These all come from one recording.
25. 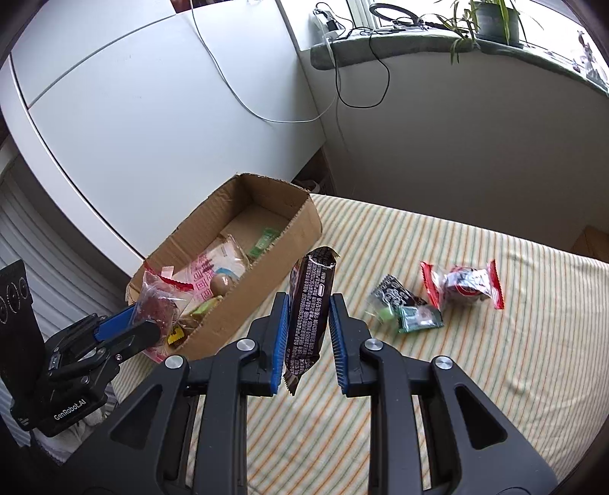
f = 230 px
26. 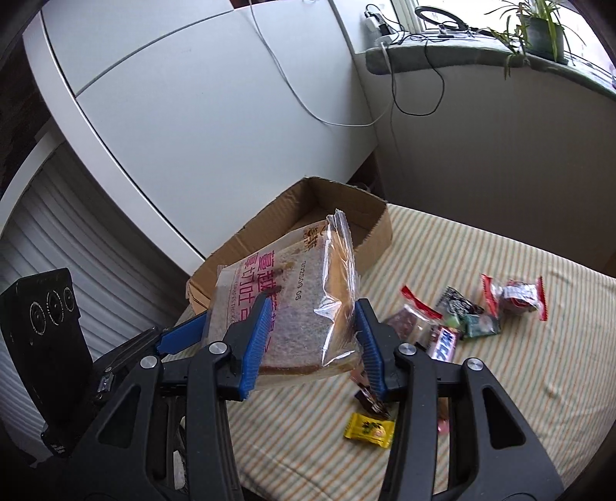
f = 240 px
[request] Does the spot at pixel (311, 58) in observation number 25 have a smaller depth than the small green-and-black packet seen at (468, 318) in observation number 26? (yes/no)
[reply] No.
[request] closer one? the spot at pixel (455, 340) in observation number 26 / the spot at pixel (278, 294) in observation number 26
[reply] The spot at pixel (278, 294) in observation number 26.
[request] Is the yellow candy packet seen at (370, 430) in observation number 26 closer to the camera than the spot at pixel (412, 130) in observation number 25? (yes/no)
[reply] Yes.
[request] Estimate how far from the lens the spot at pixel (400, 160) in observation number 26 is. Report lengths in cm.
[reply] 68.5 cm.
